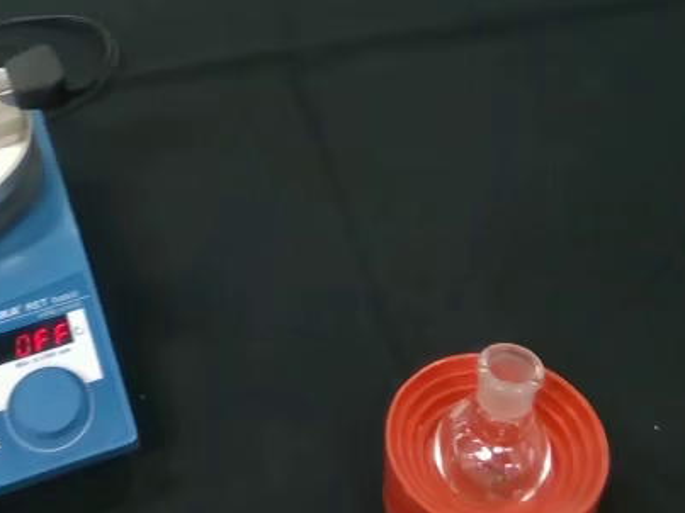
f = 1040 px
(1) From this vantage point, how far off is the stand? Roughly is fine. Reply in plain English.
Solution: Roughly 18 inches from the viewpoint.
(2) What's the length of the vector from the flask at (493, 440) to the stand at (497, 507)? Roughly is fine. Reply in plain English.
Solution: Estimated: 1 inch.
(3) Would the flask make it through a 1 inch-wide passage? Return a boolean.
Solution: false
